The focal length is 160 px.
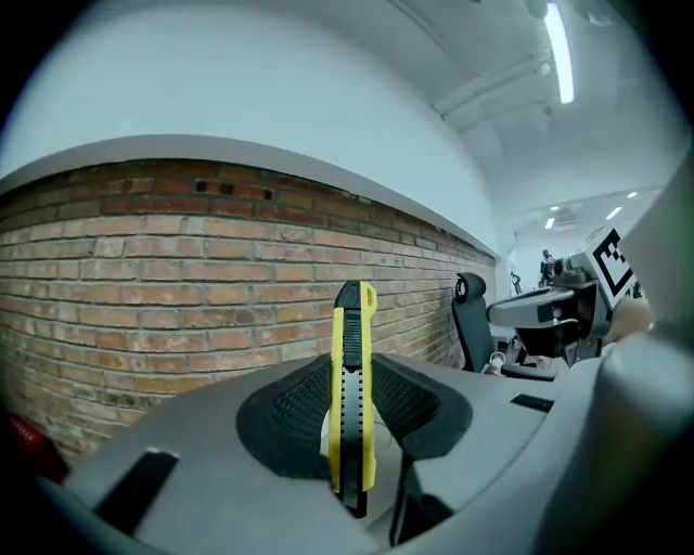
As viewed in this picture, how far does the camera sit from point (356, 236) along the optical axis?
575 mm

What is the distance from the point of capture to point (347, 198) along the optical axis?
56.5 centimetres

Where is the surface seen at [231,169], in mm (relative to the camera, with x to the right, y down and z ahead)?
(-329, -303, 352)

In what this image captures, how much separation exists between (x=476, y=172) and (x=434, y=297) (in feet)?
6.070

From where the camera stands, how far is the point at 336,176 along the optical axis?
0.436 meters

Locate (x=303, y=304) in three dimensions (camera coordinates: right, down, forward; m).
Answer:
(-0.131, 0.077, 0.454)

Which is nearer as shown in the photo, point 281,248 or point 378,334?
point 281,248

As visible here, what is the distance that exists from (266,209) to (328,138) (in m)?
0.267

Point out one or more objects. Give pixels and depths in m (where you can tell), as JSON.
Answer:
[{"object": "ceiling light strip", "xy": [562, 49]}, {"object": "black office chair", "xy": [468, 325], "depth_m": 0.736}, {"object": "utility knife", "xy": [352, 423]}, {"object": "brick wall", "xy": [162, 270]}]

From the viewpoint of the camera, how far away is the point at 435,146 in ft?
2.639

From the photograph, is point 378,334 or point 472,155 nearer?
point 378,334

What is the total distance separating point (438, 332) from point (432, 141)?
3.895 feet

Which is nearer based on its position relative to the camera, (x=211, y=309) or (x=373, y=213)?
(x=211, y=309)

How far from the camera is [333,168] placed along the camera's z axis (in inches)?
15.77

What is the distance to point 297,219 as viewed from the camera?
0.460m

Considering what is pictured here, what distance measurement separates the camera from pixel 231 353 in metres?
0.337

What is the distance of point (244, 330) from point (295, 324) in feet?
0.446

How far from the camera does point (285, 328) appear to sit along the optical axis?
42.1cm
